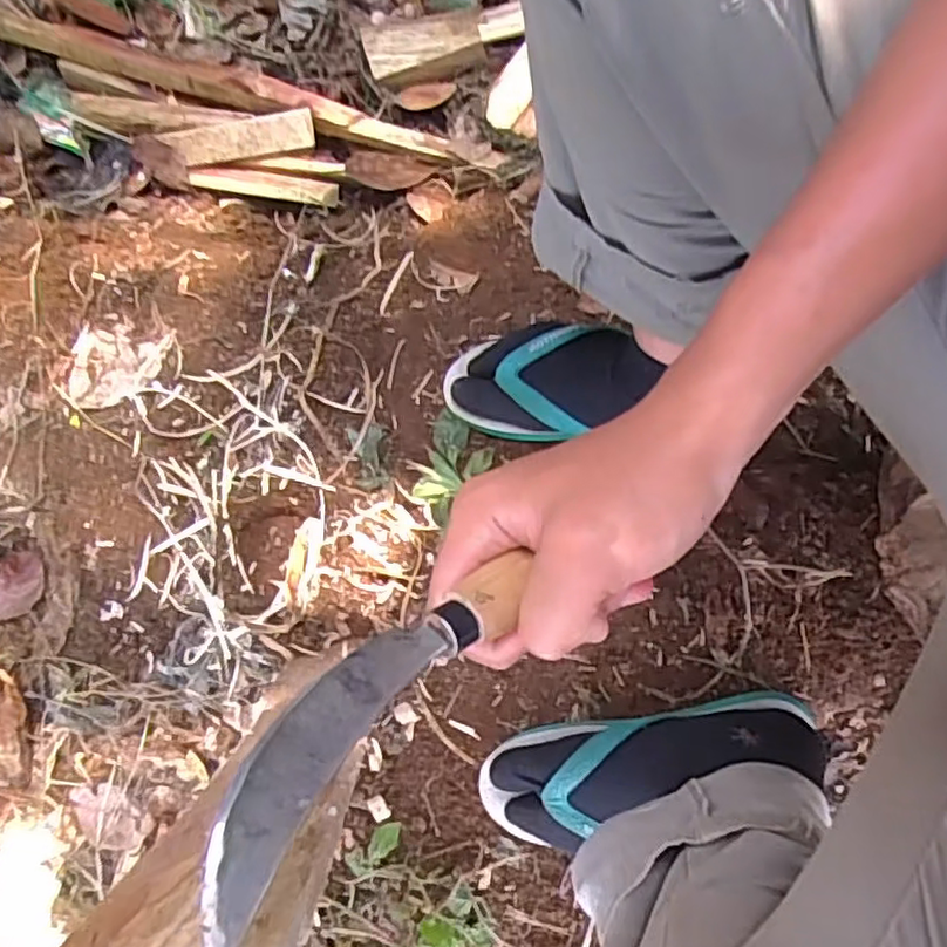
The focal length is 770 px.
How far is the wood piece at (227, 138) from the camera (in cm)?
89.7
